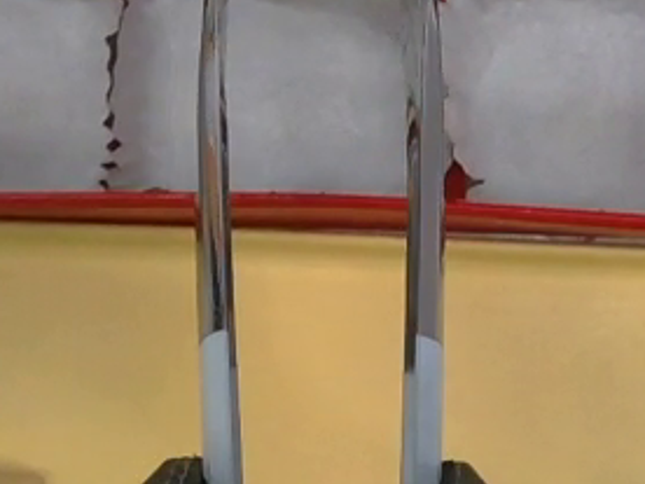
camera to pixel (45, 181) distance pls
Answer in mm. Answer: 258 millimetres
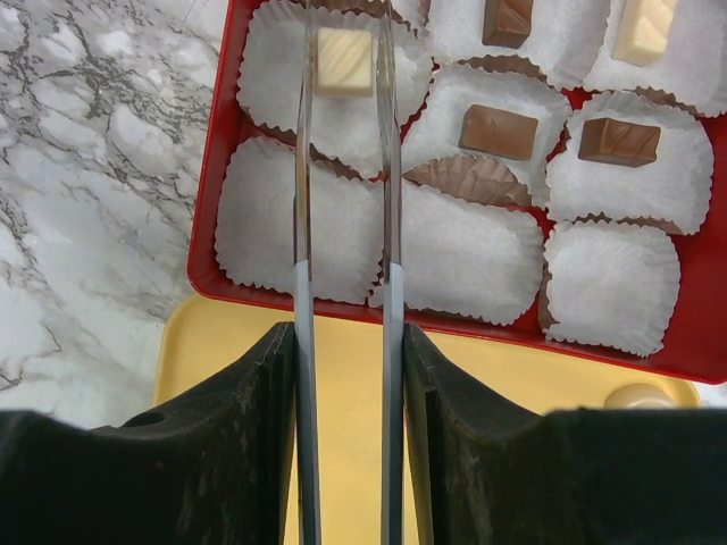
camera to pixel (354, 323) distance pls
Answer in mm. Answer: 243 millimetres
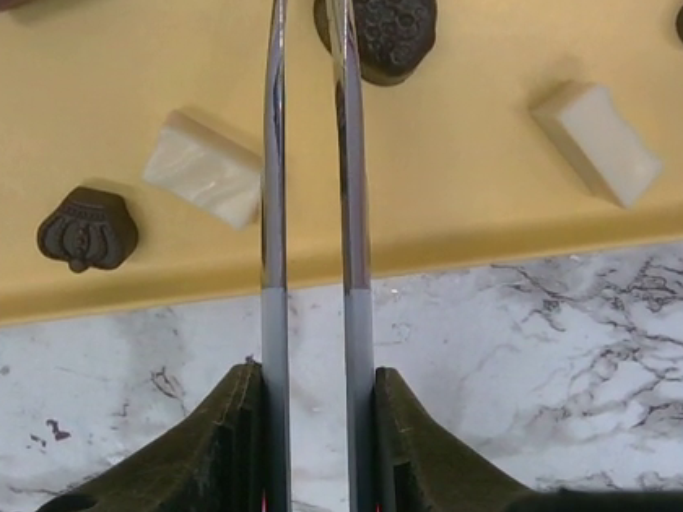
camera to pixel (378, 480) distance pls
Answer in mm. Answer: 124 millimetres
